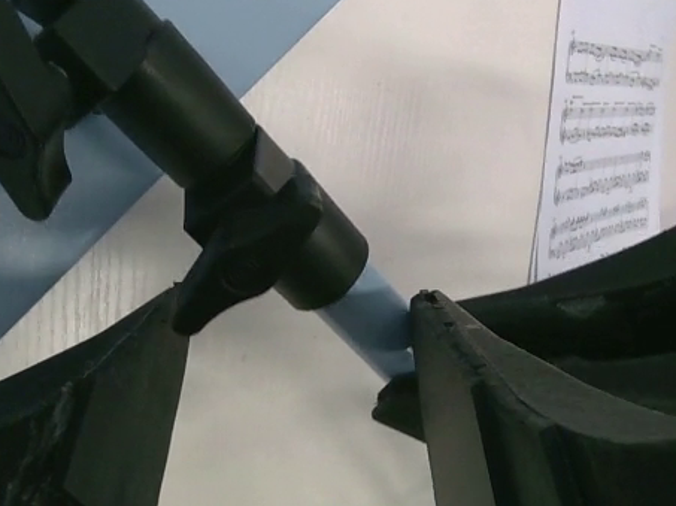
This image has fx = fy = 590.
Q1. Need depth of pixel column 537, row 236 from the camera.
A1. Roughly 16.6 in from the viewpoint.

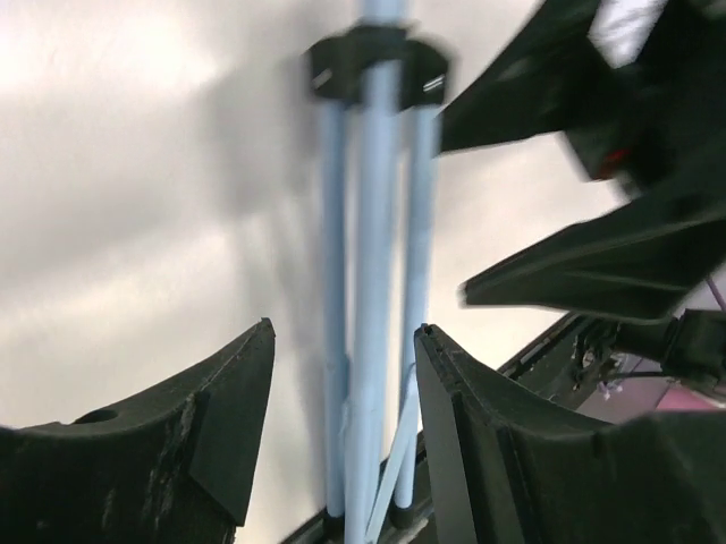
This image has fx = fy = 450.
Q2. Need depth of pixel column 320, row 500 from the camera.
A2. Roughly 12.5 in from the viewpoint.

